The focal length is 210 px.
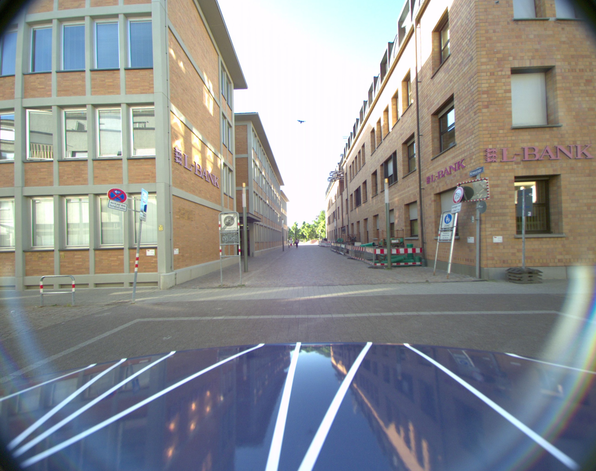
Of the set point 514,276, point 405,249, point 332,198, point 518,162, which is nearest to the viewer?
point 514,276

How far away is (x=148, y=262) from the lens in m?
7.41

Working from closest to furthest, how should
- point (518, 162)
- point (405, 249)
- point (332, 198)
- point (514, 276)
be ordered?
point (514, 276) → point (518, 162) → point (405, 249) → point (332, 198)

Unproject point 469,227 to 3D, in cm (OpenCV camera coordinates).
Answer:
(632, -39, 775)

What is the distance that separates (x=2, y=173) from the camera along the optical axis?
7522mm

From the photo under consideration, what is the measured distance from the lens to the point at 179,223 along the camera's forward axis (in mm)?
8442

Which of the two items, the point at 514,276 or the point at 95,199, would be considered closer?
the point at 514,276

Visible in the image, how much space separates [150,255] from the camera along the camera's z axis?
24.3 feet

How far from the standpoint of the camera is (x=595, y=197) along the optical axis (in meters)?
7.04

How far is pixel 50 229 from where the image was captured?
7.63 meters

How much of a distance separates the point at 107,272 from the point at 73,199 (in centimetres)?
292

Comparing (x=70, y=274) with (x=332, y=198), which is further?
(x=332, y=198)

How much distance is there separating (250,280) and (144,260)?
3.91 meters

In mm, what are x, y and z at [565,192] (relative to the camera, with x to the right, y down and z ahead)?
(8995, -1529, 7069)

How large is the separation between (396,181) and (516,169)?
7227 millimetres

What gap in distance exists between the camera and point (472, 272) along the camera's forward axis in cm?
769

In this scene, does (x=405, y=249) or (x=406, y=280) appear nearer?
(x=406, y=280)

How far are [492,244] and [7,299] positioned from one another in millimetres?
16399

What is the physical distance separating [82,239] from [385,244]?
1333 centimetres

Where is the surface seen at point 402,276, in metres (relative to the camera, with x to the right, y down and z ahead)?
(4.46, 1.66, 9.03)

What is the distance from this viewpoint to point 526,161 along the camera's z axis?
23.3 feet

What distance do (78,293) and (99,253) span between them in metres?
1.61

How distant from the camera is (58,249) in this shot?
750 centimetres
